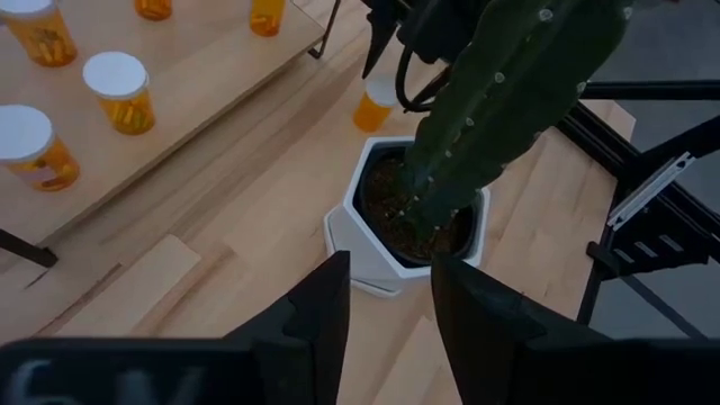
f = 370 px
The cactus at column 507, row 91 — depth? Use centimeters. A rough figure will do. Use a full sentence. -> In this image, the depth of the cactus at column 507, row 91 is roughly 18 centimeters.
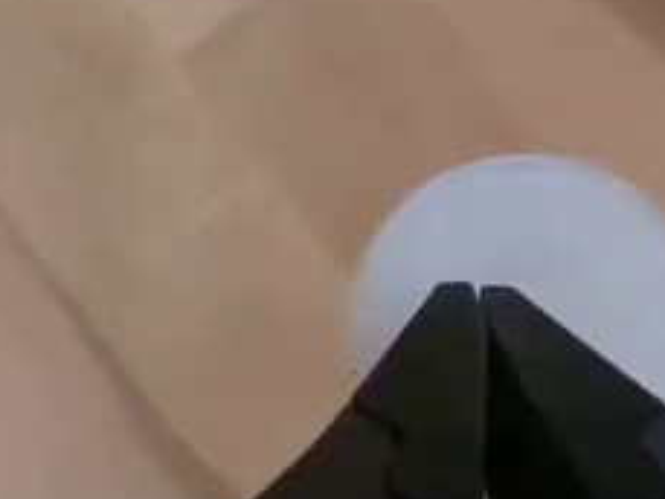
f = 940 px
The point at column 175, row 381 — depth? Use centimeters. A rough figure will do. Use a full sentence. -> In this image, the depth of the point at column 175, row 381 is roughly 19 centimeters.
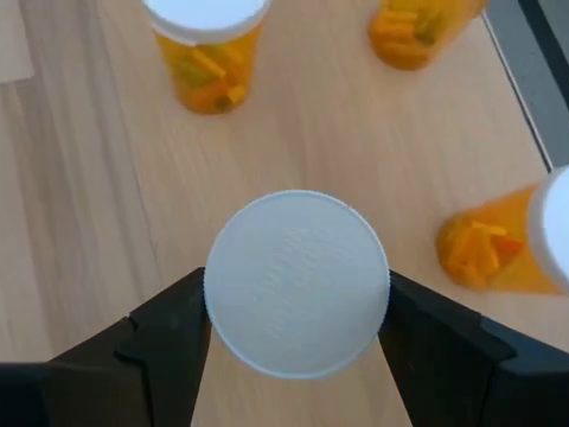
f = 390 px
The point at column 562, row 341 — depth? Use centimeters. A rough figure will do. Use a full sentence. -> In this image, the depth of the point at column 562, row 341 is roughly 19 centimeters.
